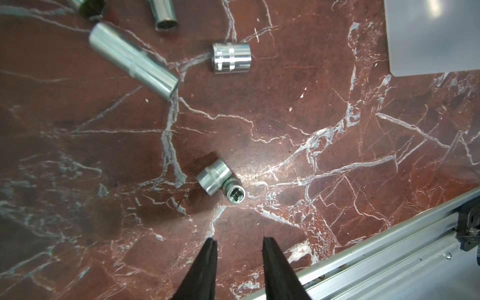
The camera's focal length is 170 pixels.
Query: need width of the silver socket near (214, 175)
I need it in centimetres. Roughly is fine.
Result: 2
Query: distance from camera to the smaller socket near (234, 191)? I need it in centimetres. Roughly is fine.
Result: 12
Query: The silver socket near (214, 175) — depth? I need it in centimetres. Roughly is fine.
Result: 12
